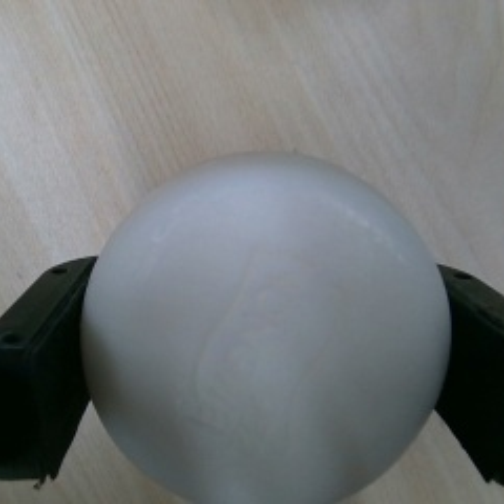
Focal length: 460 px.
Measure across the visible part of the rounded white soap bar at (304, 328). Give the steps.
True span ≈ 6.0 cm
Edge pixels: (82, 328), (448, 328)
Apparent span = 448 - 82 = 366 px
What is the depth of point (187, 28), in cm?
13.5
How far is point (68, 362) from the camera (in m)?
0.075
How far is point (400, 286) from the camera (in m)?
0.070
